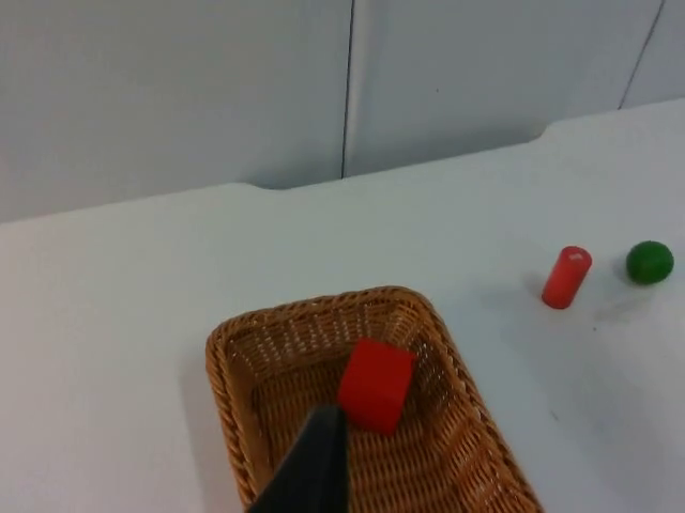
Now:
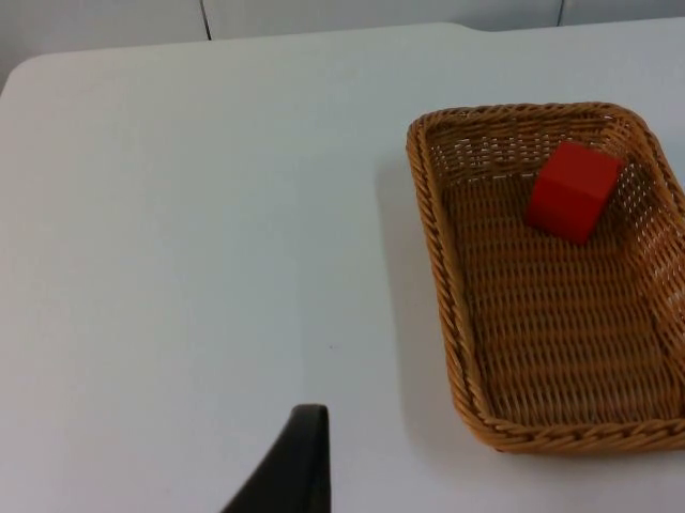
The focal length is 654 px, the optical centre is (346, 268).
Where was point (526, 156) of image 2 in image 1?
[328, 342]
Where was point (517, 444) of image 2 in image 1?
out of view
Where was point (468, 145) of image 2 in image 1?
[271, 343]
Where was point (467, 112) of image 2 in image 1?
[265, 314]
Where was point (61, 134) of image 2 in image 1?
out of view
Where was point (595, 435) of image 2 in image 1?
out of view
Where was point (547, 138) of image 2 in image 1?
[345, 324]
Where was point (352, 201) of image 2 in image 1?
[157, 416]
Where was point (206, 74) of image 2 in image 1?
out of view
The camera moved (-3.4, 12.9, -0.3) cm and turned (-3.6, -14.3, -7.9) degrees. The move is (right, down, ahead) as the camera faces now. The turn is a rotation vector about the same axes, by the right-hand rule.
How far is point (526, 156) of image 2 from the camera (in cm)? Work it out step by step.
In image 1: (328, 342)
Lens distortion: small
With the camera's turn undone = (328, 342) rotated by (3.6, 14.3, 7.9) degrees = (485, 310)
Shift in y = 310 - 156 = 154 px
Pixels from centre = 310 - 268 = 42 px
Depth = (focal length * move down - pixels from centre * move ahead) / shift = (654 * 12.9 - 42 * (-0.3)) / 154 = (8436.6 - (-12.6)) / 154 = 8449.2 / 154 = 54.9 cm
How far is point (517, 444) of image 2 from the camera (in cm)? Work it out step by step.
In image 1: out of view, so can't triangulate
Estimated depth ~ 34.7 cm
